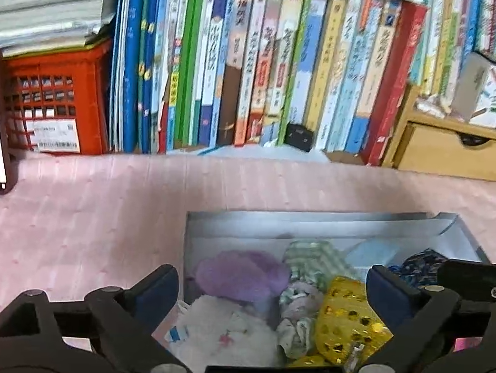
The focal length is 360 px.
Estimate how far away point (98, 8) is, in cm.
27.9
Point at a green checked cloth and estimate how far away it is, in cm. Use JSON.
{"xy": [312, 260], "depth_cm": 25.3}
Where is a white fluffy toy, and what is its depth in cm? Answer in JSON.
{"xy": [224, 329], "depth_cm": 18.4}
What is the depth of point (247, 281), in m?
0.228
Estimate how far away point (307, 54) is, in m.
0.419
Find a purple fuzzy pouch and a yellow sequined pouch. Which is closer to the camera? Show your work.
Purple fuzzy pouch: at (241, 276), depth ≈ 23.0 cm
Yellow sequined pouch: at (348, 319), depth ≈ 19.4 cm
Compare the depths: 19.4 < 23.0
Closer: yellow sequined pouch
